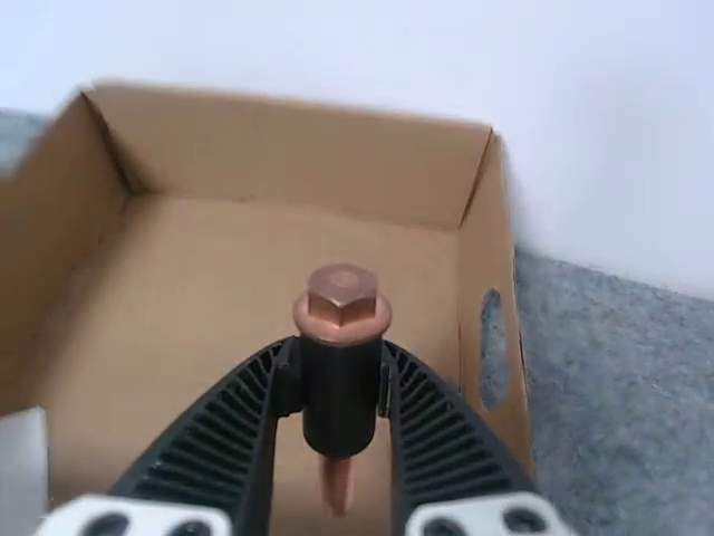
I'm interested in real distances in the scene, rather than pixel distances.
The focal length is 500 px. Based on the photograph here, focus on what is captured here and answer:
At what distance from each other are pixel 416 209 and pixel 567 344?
9.8 cm

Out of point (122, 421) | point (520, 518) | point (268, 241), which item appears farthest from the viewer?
point (268, 241)

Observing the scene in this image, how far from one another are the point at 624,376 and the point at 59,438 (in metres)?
0.239

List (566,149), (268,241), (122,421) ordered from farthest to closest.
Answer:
(268,241) > (566,149) > (122,421)

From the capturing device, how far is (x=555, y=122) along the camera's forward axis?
220mm

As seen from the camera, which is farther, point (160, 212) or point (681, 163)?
point (160, 212)

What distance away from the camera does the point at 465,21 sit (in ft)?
0.653

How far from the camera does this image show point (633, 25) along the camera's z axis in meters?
0.183

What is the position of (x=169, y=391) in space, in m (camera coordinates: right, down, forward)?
(-0.081, 0.050, 0.207)

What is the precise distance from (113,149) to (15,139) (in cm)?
9.7

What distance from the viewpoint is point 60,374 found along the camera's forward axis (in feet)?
0.678

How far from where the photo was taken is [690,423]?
0.721 ft

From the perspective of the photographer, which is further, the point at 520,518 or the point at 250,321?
the point at 250,321

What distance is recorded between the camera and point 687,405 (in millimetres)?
225

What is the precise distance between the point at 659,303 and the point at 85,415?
270 mm

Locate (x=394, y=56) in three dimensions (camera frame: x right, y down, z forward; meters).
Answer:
(0.011, -0.092, 0.218)

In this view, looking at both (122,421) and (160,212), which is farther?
(160,212)

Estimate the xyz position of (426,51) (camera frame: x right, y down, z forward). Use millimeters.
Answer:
(25, -91, 213)

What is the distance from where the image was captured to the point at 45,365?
20.8 cm

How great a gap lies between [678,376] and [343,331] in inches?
7.83

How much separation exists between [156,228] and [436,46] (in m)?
0.162

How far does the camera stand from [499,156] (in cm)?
21.9

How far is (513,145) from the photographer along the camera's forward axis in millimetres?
234
